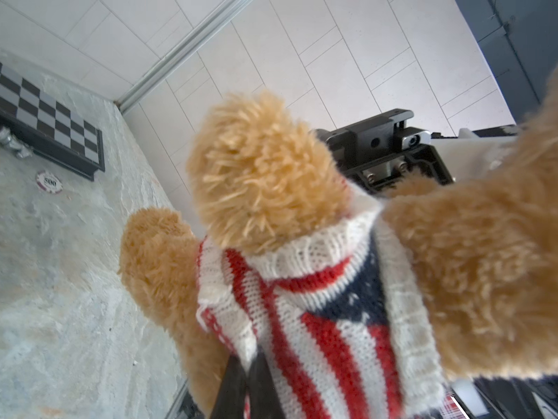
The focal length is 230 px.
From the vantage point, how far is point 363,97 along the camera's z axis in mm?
751

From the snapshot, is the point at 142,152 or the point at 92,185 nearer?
the point at 92,185

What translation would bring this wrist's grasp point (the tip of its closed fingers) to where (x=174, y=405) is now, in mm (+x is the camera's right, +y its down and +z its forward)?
(-176, 278, 295)

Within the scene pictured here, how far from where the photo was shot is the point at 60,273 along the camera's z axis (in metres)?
0.313

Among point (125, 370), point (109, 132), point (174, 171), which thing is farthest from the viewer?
point (174, 171)

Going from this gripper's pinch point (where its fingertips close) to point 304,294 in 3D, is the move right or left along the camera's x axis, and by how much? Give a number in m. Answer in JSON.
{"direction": "right", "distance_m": 0.022}

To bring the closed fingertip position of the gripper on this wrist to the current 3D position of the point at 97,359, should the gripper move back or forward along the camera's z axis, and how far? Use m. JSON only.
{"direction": "forward", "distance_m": 0.215}

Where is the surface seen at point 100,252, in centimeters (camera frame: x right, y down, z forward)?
(-33.9, 7.6, 39.7)

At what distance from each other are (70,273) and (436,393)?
45.8 cm

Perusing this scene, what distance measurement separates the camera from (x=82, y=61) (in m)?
0.560

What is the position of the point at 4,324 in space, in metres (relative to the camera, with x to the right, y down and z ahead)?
(-0.327, 0.127, 0.226)

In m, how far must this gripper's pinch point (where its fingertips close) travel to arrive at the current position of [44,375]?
0.340

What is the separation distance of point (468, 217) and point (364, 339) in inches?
2.01

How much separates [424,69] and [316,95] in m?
0.292

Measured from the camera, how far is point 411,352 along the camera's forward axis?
8.4cm

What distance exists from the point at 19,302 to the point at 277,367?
1.241ft

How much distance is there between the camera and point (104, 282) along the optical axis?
0.374 meters

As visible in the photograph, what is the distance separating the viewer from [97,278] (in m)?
0.367

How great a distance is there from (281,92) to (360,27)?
26.3 cm

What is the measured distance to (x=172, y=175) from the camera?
789 millimetres

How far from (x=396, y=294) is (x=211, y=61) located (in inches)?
33.59

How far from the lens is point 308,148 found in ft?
0.242

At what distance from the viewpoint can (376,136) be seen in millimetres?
190

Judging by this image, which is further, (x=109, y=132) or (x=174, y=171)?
(x=174, y=171)

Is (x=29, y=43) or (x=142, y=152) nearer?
(x=29, y=43)

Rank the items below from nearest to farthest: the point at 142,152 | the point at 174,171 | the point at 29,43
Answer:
1. the point at 29,43
2. the point at 142,152
3. the point at 174,171

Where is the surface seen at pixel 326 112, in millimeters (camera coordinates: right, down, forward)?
(139, -272, 758)
